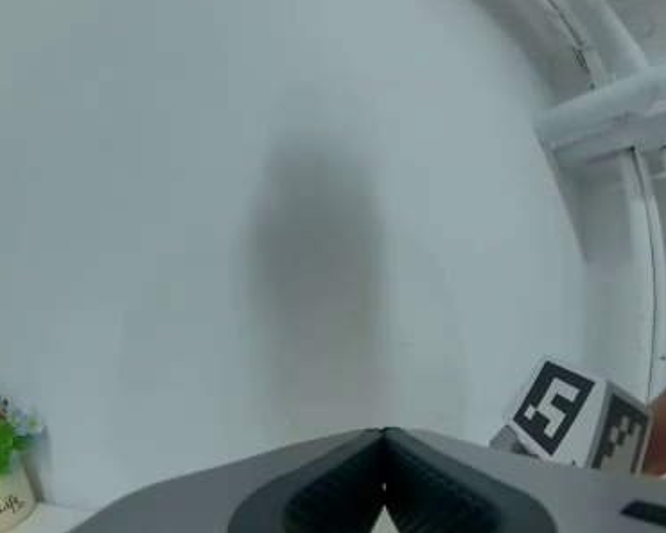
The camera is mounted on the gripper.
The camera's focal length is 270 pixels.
Input: quick check: the spot at [465, 234] or the spot at [149, 358] closer to cam?
Options: the spot at [149, 358] | the spot at [465, 234]
Output: the spot at [149, 358]
Input: quick check: the spot at [546, 393] or the spot at [397, 341] closer to cam?
Options: the spot at [397, 341] | the spot at [546, 393]
Output: the spot at [546, 393]
Input: quick check: the spot at [262, 88] or the spot at [408, 83] closer to cam?
Options: the spot at [262, 88] | the spot at [408, 83]
Output: the spot at [262, 88]
Input: How far off is the spot at [347, 284] from whoever took this picture?
Options: 93.5cm | 370.8cm | 186.3cm | 47.0cm
Output: 47.0cm
